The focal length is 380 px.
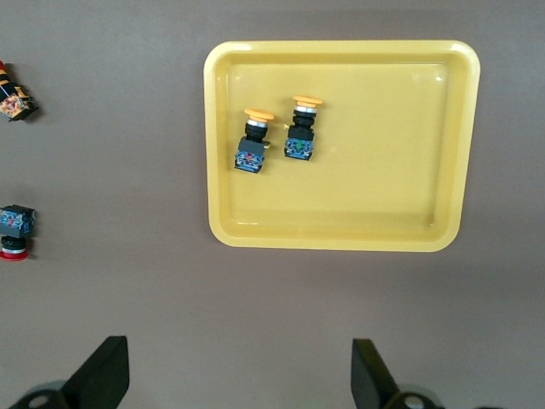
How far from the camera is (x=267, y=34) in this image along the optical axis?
48.8 centimetres

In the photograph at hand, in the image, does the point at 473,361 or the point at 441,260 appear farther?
the point at 473,361

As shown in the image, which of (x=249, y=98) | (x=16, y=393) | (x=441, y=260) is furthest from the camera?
(x=16, y=393)

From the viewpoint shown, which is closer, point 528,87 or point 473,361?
point 528,87

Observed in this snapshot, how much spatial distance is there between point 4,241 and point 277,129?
43.2cm

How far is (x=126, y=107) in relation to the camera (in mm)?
522

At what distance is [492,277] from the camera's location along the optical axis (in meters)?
0.54

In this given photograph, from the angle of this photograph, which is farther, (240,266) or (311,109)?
(240,266)

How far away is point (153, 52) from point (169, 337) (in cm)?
42.6

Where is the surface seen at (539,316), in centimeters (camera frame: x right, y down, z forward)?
(38.9, 16.3, 55.1)

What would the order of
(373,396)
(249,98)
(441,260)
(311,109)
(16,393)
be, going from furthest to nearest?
(16,393) → (441,260) → (249,98) → (311,109) → (373,396)

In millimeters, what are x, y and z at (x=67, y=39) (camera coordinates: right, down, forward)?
(-273, -221, 506)

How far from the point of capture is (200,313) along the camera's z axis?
592mm

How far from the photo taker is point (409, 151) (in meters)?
0.51

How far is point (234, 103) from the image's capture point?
511mm

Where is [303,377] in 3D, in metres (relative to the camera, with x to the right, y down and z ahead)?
(0.050, 0.277, 0.606)

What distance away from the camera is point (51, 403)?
105mm

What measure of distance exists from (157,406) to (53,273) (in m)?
0.28

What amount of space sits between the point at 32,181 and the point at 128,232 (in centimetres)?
16.1

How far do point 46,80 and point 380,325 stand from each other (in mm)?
593

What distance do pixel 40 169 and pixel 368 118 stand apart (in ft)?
1.55

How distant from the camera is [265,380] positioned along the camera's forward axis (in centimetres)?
61.3

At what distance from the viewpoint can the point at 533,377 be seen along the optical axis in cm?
57.6
